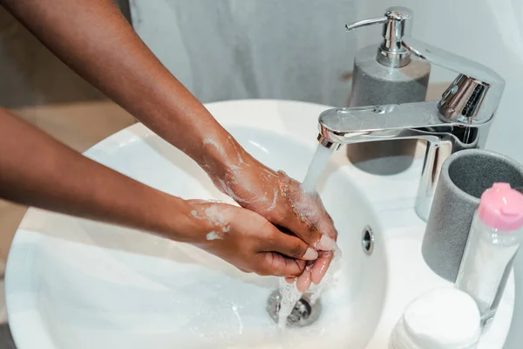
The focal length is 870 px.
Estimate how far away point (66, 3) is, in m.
0.756
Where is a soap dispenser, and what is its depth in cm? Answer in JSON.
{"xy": [386, 87], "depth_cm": 78.9}
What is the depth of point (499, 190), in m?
0.646
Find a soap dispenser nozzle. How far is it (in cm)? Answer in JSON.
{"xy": [391, 35], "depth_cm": 76.8}
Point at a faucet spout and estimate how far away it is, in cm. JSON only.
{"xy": [402, 129], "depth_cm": 73.1}
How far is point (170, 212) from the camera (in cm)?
69.5
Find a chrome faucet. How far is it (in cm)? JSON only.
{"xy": [423, 117], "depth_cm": 73.5}
